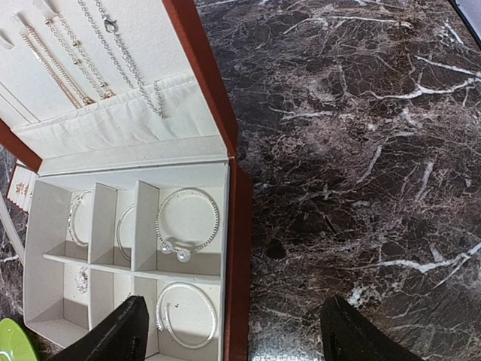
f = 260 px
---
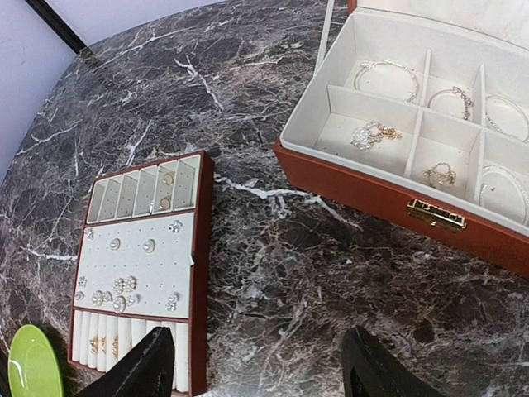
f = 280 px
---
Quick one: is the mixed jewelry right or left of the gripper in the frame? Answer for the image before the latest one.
Left.
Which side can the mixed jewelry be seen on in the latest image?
Right.
